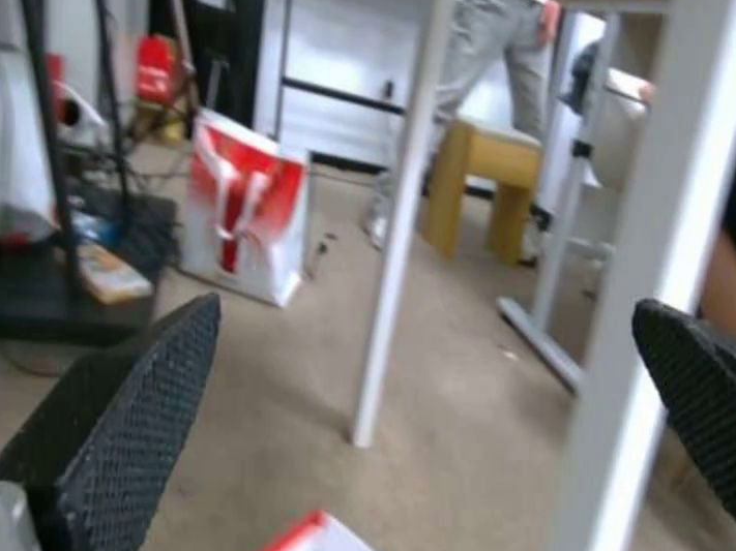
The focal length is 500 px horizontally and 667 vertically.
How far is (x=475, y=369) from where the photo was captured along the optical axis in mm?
1272

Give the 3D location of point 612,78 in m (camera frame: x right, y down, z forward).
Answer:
(0.667, -0.405, 1.353)

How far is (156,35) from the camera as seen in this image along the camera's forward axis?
255.2 cm

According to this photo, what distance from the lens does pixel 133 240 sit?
1206 millimetres

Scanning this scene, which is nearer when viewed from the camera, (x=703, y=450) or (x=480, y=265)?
(x=703, y=450)

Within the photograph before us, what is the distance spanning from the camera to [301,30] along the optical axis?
274.9 centimetres

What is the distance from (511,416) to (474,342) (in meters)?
0.31

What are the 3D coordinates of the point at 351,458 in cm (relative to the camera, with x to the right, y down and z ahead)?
(-2.8, 24.2, 88.2)

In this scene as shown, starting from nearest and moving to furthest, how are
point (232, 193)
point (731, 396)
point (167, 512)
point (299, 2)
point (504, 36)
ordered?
point (731, 396), point (167, 512), point (232, 193), point (504, 36), point (299, 2)

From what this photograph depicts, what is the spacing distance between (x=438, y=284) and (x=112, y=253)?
1.02m

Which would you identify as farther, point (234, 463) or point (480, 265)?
point (480, 265)

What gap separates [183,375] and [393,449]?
862 mm

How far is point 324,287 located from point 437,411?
20.99 inches

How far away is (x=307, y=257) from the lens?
165.6 cm

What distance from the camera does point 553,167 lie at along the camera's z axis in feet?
9.81

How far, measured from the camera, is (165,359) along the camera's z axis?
9.2 centimetres

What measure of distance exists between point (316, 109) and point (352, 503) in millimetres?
2304

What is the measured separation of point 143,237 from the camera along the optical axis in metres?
1.25

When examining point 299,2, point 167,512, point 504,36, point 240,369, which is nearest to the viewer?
point 167,512

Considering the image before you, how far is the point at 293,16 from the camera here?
8.896 feet

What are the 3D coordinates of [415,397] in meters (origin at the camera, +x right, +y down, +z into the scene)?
(0.106, 0.201, 1.098)

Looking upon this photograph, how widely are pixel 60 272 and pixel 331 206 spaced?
4.391ft

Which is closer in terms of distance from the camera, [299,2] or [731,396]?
[731,396]
